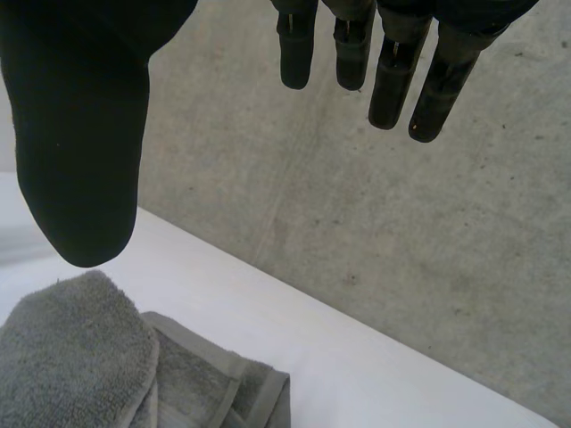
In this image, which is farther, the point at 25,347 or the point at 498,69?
the point at 498,69

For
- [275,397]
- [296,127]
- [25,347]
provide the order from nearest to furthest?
[25,347] < [275,397] < [296,127]

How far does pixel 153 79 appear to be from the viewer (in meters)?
0.84

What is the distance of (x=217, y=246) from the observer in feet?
2.67

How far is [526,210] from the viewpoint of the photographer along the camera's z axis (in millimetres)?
606

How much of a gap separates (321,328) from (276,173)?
328 mm

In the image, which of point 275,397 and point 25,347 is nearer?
point 25,347

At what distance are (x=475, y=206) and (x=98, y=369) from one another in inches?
24.75

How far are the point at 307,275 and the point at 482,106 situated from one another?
1.507ft

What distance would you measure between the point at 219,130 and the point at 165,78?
192 mm

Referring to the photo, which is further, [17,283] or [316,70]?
[316,70]

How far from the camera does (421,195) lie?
661 mm

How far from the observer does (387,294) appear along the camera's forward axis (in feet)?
2.28

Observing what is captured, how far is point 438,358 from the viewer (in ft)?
2.20

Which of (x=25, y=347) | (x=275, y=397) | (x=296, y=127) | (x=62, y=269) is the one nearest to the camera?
(x=25, y=347)

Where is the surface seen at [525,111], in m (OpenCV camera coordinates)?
(0.416, -0.172, 0.596)

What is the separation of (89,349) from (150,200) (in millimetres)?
666

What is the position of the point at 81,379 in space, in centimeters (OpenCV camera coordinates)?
(-12.9, 10.8, 22.3)

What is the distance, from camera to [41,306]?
0.26 m

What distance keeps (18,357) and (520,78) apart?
75.6 cm

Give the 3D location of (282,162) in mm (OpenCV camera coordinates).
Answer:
(0, -103, 748)

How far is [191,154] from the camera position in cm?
82.0

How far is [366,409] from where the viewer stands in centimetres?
48.5
